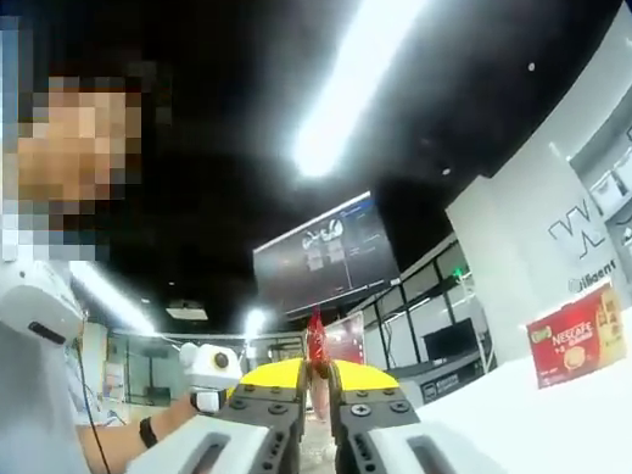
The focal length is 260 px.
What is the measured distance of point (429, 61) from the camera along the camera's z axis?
4.783ft

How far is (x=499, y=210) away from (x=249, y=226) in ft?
9.295

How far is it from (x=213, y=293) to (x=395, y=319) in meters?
3.475

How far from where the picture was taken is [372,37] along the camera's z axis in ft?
3.731

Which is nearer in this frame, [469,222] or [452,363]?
[452,363]

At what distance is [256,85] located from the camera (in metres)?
1.567

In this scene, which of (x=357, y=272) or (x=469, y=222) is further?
(x=469, y=222)

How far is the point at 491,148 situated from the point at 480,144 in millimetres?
188

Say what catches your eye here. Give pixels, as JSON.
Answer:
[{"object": "red Nescafe box", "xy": [576, 344]}, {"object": "red pouch", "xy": [317, 344]}]

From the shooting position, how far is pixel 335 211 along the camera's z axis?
3.186ft

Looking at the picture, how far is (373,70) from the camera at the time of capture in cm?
132.9

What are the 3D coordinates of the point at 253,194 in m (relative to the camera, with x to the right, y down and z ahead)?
(-0.613, -0.421, 2.469)

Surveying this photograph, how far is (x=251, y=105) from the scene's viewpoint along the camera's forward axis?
169.6 centimetres

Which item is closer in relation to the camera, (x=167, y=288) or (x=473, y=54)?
(x=473, y=54)

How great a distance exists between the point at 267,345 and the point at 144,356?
2984 millimetres

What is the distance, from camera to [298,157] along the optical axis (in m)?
2.180

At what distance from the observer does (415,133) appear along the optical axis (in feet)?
6.730

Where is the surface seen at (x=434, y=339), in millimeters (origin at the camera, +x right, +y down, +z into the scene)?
(1783, 1547, 3380)
